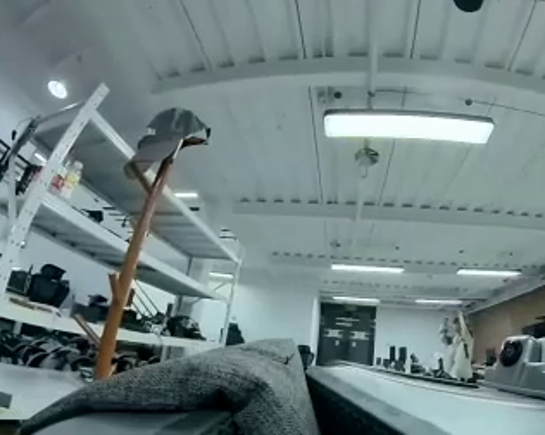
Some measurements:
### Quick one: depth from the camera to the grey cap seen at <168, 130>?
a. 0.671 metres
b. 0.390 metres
a.

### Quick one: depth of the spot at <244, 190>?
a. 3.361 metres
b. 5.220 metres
a.

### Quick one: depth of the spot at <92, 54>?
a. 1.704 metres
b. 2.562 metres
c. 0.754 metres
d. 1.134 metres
a.

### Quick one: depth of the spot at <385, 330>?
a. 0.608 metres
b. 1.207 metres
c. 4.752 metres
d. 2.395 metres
c.

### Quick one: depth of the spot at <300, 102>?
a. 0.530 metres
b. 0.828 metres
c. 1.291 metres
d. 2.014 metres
d.

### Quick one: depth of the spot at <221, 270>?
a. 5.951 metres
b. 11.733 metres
a.

